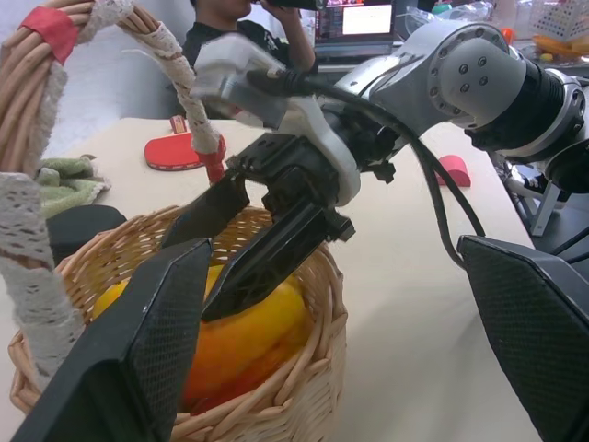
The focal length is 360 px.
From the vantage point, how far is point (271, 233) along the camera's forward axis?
16.9 cm

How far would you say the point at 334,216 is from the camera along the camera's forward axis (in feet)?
0.598

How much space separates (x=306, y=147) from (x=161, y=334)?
5.45 inches

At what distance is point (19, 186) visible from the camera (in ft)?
0.419

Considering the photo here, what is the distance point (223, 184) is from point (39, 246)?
0.105 m

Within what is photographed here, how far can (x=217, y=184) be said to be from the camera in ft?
0.733

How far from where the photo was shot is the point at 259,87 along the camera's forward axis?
0.521 feet

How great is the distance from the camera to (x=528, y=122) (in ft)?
0.807

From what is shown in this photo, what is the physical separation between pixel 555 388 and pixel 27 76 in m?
0.176

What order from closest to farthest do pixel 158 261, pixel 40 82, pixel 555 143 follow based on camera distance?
pixel 158 261 < pixel 40 82 < pixel 555 143

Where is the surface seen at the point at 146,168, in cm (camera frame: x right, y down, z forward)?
(-27.0, -9.9, 66.1)

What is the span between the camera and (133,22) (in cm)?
17.6

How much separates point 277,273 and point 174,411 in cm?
9.9

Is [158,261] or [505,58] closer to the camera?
[158,261]

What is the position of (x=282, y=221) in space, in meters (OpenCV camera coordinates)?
(-0.006, -0.001, 0.172)

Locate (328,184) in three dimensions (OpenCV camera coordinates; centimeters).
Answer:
(1.7, -2.0, 18.7)

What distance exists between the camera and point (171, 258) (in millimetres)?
79

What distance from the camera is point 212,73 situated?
16.1 cm

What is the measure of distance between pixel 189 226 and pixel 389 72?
0.509 feet

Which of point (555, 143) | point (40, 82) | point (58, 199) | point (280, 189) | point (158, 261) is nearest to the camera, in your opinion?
point (158, 261)

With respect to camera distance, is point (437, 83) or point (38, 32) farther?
point (437, 83)

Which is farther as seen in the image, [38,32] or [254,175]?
[254,175]

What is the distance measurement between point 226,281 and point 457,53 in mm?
185
